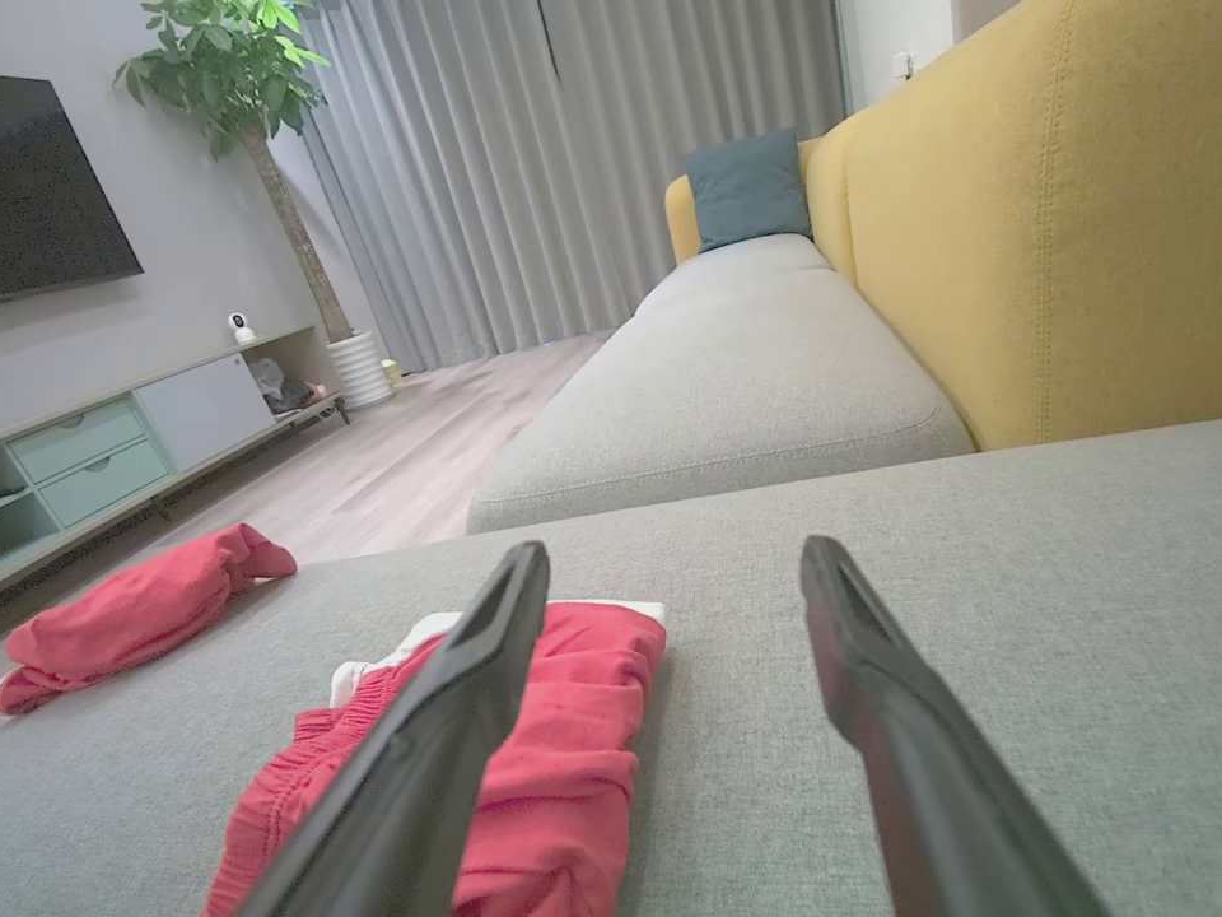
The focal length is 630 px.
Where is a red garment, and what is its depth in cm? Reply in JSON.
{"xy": [141, 613], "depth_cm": 44.1}
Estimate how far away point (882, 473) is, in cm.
44.1
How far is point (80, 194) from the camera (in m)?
2.209
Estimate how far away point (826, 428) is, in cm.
62.5
